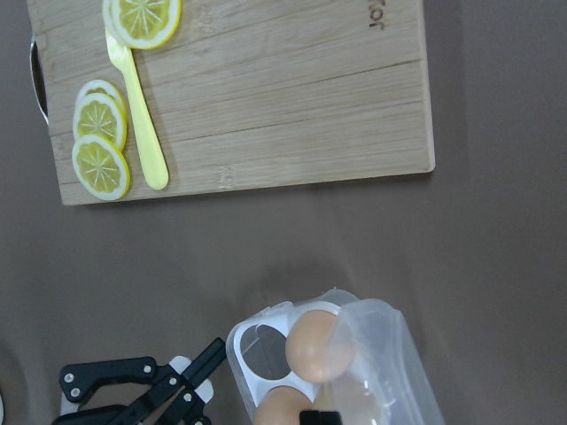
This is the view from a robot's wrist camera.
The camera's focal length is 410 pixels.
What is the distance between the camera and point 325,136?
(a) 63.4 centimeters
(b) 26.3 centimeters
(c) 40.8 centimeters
(b)
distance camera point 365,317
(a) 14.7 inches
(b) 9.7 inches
(b)
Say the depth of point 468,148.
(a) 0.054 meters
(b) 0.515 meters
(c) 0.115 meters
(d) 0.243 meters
(d)
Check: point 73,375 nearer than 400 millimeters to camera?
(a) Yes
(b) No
(a)
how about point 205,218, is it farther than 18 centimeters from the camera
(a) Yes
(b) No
(a)
